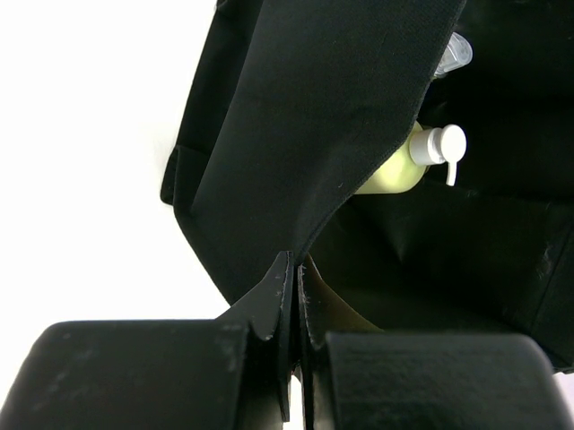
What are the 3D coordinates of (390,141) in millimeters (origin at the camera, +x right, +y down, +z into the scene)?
(33, -25, 115)

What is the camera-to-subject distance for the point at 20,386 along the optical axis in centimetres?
3.2

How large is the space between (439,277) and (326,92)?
250 mm

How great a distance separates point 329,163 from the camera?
13.8 centimetres

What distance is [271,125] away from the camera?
0.586 ft

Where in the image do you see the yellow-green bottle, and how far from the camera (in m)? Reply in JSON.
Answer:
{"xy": [395, 170], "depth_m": 0.305}

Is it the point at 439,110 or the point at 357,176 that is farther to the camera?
the point at 439,110

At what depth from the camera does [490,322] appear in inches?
10.87

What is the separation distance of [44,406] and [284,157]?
14.3 cm

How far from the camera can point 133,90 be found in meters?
0.302

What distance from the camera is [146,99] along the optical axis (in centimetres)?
30.9

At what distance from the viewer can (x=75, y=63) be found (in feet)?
0.916

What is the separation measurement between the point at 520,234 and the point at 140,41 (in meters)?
0.361

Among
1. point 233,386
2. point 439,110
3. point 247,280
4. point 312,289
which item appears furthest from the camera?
point 439,110

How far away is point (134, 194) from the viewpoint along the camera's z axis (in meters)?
0.306

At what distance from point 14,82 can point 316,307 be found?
11.82 inches

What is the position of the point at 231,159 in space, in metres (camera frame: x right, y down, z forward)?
(-0.036, -0.034, 0.211)

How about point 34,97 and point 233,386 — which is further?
point 34,97
